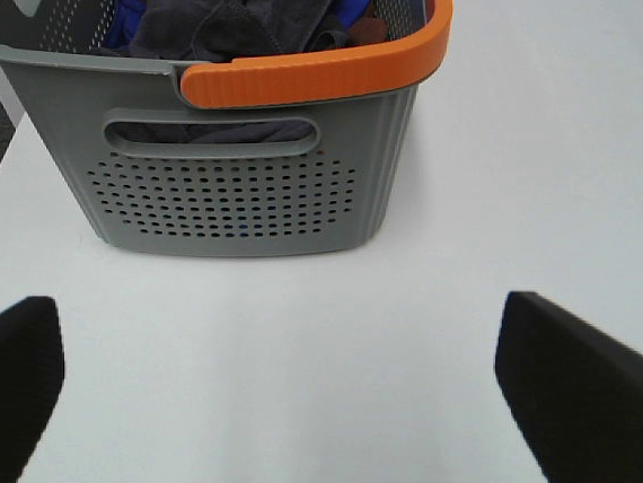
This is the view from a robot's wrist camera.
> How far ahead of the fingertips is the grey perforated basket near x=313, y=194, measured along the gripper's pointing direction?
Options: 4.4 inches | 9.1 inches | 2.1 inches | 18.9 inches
9.1 inches
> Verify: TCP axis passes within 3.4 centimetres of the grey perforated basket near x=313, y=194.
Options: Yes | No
No
